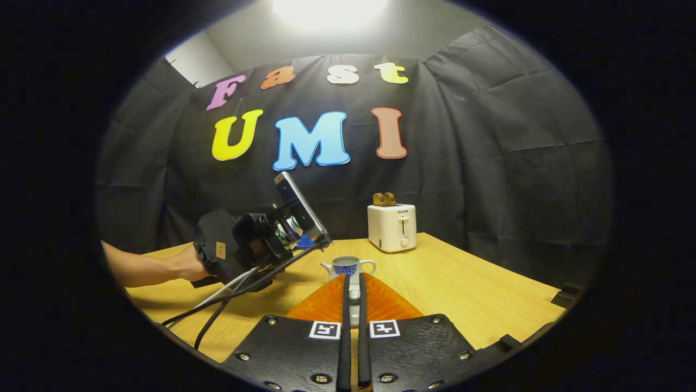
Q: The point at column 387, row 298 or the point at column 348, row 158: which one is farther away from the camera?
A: point at column 348, row 158
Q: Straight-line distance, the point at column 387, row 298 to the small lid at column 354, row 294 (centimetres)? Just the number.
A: 2.2
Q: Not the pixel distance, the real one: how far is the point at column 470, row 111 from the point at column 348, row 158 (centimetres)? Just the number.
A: 66.4
